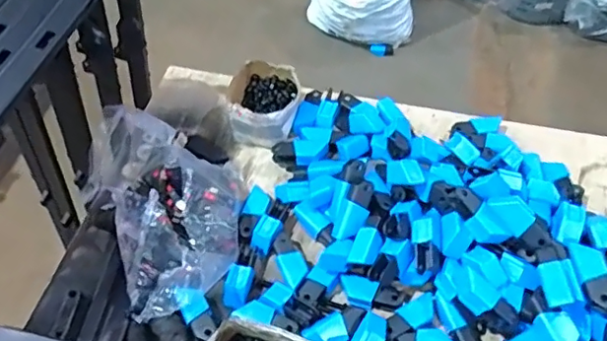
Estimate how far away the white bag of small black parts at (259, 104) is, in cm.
89.1
